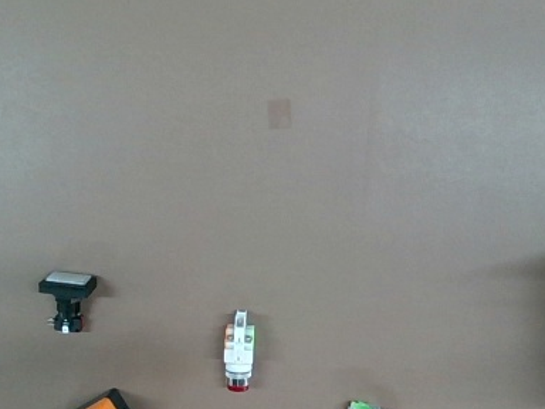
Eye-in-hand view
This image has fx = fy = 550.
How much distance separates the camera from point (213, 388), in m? The depth is 0.59 metres.
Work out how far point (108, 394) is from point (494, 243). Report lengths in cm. That's roughly 44 centimetres.
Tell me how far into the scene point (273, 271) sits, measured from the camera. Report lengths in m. That's 0.58 metres.
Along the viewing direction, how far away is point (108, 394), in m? 0.57 metres, roughly.
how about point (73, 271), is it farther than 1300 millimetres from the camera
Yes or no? No
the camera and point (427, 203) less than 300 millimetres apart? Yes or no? No
